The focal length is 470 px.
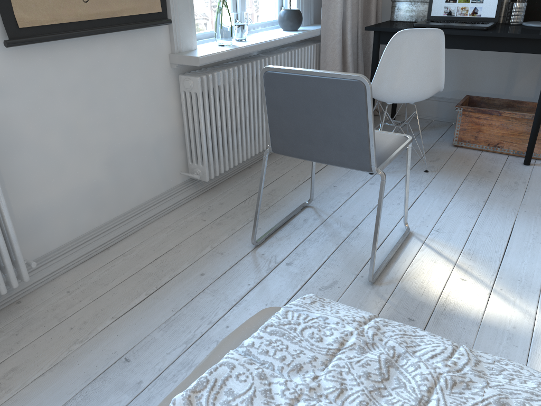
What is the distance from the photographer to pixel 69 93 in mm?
1831

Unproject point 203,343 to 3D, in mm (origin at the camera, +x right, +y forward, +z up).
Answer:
(-222, 1554, -439)

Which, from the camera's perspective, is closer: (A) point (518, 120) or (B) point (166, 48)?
(B) point (166, 48)

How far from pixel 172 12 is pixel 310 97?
939 mm

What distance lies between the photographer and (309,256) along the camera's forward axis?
2017 mm

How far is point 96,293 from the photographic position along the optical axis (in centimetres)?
181

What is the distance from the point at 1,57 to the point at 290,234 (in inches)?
52.2

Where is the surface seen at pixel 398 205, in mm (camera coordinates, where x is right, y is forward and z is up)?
(662, 2431, 32)

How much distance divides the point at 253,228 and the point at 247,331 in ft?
3.97

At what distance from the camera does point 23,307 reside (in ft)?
5.72

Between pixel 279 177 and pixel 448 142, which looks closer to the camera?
pixel 279 177

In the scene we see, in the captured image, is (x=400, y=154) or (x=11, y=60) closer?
(x=11, y=60)

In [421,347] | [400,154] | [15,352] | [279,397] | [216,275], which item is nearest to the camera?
[279,397]

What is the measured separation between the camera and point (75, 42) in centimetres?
180

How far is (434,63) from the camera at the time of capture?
8.24 ft

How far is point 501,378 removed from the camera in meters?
0.66

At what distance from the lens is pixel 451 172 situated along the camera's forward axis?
280 cm

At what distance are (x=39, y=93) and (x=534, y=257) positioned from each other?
6.82 ft

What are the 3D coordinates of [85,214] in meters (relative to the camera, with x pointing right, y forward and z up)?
(-0.80, 2.03, -0.01)

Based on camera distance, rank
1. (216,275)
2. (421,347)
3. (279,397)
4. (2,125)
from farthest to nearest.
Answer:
1. (216,275)
2. (2,125)
3. (421,347)
4. (279,397)

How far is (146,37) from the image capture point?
2090 millimetres

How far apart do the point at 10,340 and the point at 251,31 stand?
2146 millimetres

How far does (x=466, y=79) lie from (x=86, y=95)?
2.83m
